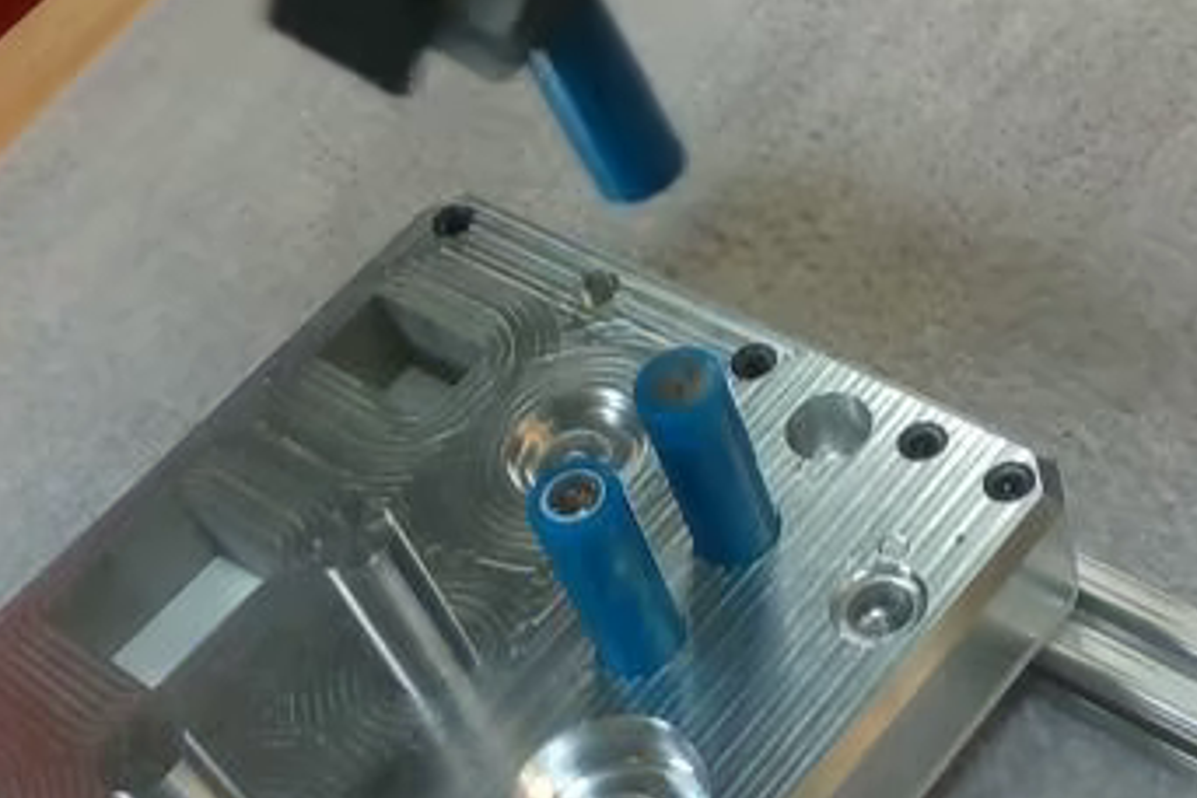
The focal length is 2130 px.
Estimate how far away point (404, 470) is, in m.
0.47
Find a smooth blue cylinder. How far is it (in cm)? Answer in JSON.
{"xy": [582, 512], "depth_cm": 38.2}
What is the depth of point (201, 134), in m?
0.65
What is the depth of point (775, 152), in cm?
58.5
